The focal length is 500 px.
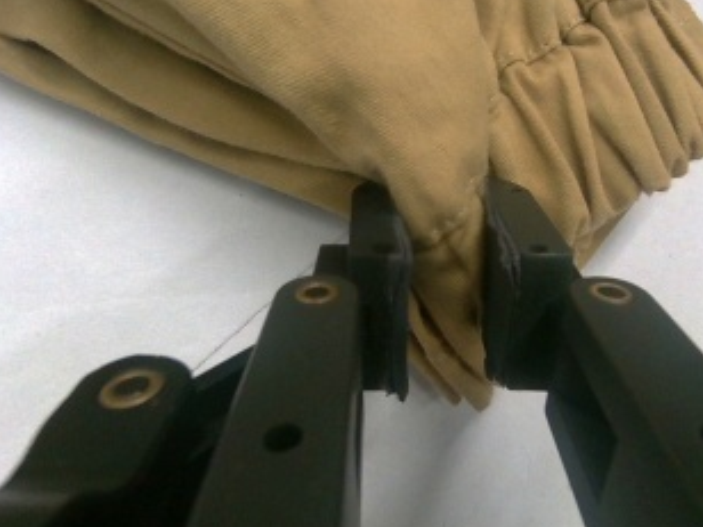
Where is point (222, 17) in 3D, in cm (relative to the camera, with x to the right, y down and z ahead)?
(-1.7, -3.3, 6.8)

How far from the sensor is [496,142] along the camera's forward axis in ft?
0.28

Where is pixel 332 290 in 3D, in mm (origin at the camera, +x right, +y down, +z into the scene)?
(-2, 3, 62)

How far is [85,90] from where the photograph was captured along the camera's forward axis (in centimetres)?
9.8

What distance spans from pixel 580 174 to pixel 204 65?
0.07 metres

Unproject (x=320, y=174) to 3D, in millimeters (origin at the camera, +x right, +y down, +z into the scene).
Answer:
(-5, -16, 91)

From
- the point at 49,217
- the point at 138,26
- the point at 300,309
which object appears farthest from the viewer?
the point at 49,217

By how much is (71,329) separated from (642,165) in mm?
113

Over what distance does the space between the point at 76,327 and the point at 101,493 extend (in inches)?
2.78

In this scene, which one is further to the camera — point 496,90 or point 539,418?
point 539,418

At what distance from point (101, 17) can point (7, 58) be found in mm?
25

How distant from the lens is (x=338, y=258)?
72 mm

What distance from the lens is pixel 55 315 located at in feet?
0.33

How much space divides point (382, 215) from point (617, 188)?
5.1cm

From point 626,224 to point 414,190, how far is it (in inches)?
3.34

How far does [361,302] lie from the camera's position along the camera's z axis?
6.4 cm

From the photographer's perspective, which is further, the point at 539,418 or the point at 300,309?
the point at 539,418

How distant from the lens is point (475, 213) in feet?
0.25

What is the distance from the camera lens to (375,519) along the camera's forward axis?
100 millimetres

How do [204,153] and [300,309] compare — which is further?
[204,153]

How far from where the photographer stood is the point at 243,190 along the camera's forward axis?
11.3cm

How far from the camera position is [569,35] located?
0.300 ft

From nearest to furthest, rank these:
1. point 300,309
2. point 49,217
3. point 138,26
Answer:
point 300,309, point 138,26, point 49,217
